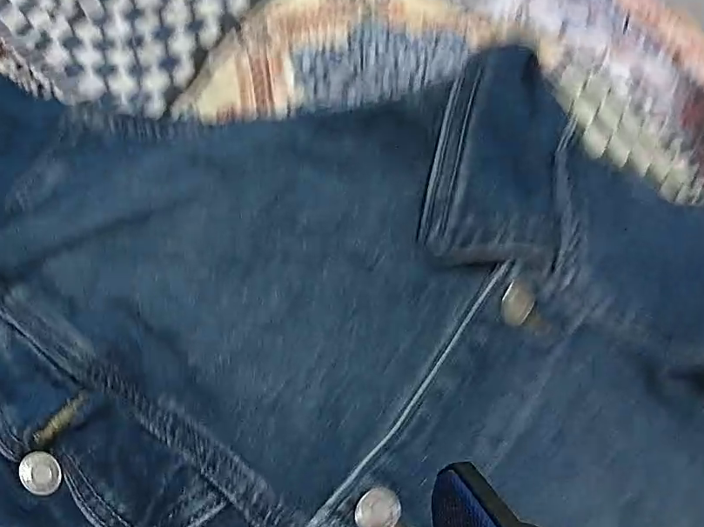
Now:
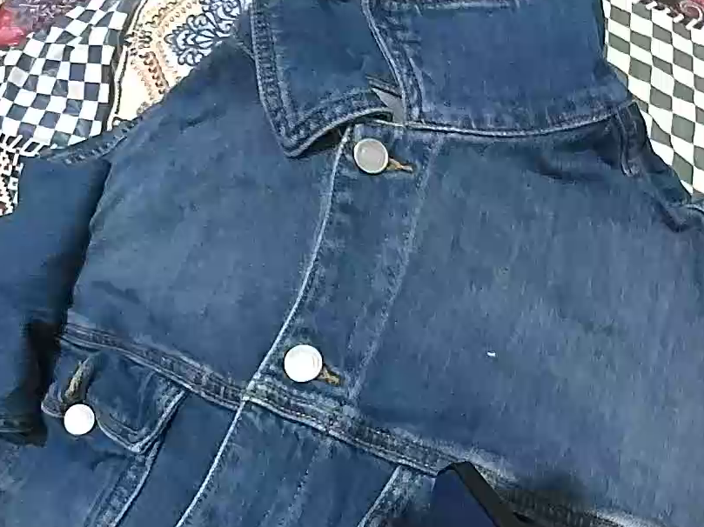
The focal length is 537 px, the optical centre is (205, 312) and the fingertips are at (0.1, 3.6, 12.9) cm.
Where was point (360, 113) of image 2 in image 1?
[526, 253]
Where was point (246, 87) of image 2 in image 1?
[399, 157]
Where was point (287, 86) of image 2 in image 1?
[466, 186]
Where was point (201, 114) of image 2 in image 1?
[330, 158]
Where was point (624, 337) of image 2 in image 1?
out of view
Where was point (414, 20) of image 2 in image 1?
[595, 180]
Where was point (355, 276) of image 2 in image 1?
[458, 428]
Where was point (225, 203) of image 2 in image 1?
[327, 277]
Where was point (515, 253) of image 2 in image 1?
[608, 460]
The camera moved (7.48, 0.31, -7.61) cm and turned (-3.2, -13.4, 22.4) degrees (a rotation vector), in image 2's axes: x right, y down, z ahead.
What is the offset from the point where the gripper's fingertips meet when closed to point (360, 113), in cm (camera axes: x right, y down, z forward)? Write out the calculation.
Same point in image 1: (526, 253)
Lens distortion: too large to triangulate
Depth ≈ 22.7 cm
Right of the camera ≈ 7.1 cm
Down from the camera ≈ -9.1 cm
Offset = (right, down, depth) − fingertips = (7.1, -9.1, 22.7) − (0.1, 3.6, 12.9) = (7.0, -12.7, 9.8) cm
Between the fingers? no
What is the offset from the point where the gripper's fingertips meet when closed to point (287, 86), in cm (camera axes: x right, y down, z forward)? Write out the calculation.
Same point in image 1: (466, 186)
Lens distortion: large, but it has little effect on this depth
Without the rotation = (466, 186) rotated by (3.2, 13.4, -22.4) degrees = (558, 0)
Shift in x = 558 − 287 = 271 px
Pixels from centre = 558 − 205 = 353 px
Depth = (focal length × move right − pixels from centre × move ahead) ÷ shift = (537 × 7.48 − 353 × (-7.61)) ÷ 271 = (4016.76 − (-2686.33)) ÷ 271 = 6703.09 ÷ 271 = 24.7 cm
Right of the camera ≈ 4.1 cm
Down from the camera ≈ -11.2 cm
Offset = (right, down, depth) − fingertips = (4.1, -11.2, 24.7) − (0.1, 3.6, 12.9) = (4.0, -14.8, 11.8) cm
Between the fingers? no
